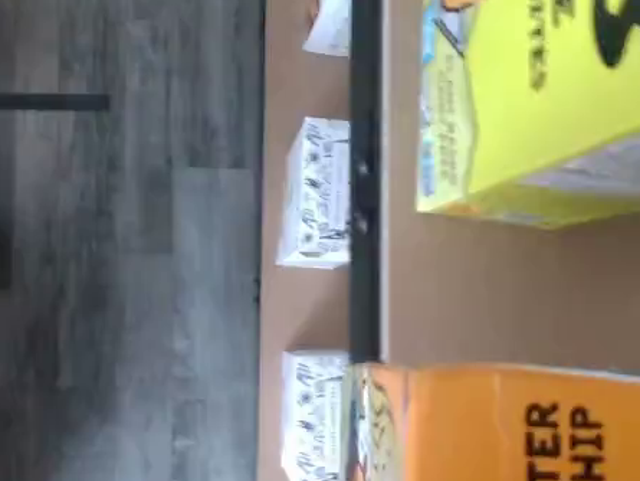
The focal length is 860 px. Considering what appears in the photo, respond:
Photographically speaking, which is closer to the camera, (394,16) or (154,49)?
(394,16)

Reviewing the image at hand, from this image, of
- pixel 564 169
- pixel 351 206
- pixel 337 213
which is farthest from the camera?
pixel 337 213

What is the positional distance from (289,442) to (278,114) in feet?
1.19

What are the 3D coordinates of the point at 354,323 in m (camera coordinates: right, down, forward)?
(0.013, 0.031, 0.329)

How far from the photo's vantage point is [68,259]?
97.1 cm

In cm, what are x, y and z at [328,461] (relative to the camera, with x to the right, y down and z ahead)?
(0.7, 18.8, 73.4)

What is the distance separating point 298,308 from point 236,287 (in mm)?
97

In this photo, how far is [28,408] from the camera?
3.114ft

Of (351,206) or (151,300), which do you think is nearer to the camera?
(351,206)

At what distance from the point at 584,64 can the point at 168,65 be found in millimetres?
877

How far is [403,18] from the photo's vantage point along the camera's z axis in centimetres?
29.3

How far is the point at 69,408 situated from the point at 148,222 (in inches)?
8.73

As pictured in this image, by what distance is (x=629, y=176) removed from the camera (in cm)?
19.8

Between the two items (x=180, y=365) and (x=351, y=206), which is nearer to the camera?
(x=351, y=206)

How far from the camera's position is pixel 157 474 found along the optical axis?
37.79 inches

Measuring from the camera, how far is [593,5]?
0.571 feet

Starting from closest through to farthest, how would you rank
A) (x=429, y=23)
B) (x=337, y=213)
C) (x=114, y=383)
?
(x=429, y=23), (x=337, y=213), (x=114, y=383)

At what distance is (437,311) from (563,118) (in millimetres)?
113

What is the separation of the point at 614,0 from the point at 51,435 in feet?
2.94

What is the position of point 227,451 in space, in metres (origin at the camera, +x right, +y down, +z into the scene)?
(-0.104, 0.237, 0.973)

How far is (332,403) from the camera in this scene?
740mm

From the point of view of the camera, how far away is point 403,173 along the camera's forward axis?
0.949 ft

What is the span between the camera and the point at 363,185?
0.31 metres
